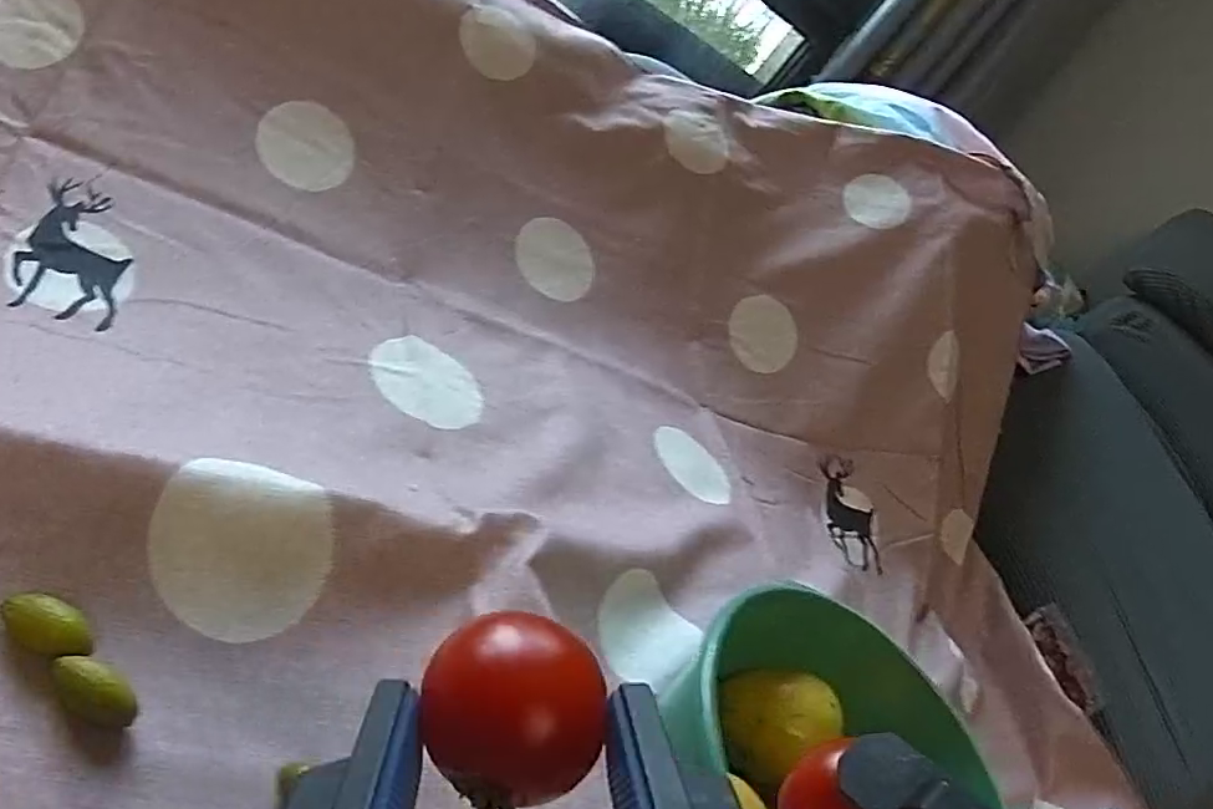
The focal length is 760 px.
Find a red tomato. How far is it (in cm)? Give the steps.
Position in the image: (511, 706)
Edges: (455, 629), (573, 790)
Size in pixels = √((573 - 455)² + (790 - 629)²) = 200 px
Actual size ≈ 3.4 cm
Distance = focal length · actual size / size in pixels = 760 · 3.4 / 200 = 12.9 cm
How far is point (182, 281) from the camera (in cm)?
34.3
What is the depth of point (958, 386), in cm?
63.7
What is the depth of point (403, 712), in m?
0.113
